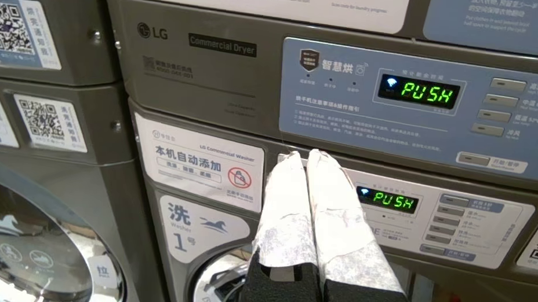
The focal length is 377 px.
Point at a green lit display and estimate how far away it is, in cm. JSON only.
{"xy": [427, 92], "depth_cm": 34.7}
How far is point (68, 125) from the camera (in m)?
0.56
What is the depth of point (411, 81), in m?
0.35
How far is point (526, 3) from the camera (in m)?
0.28
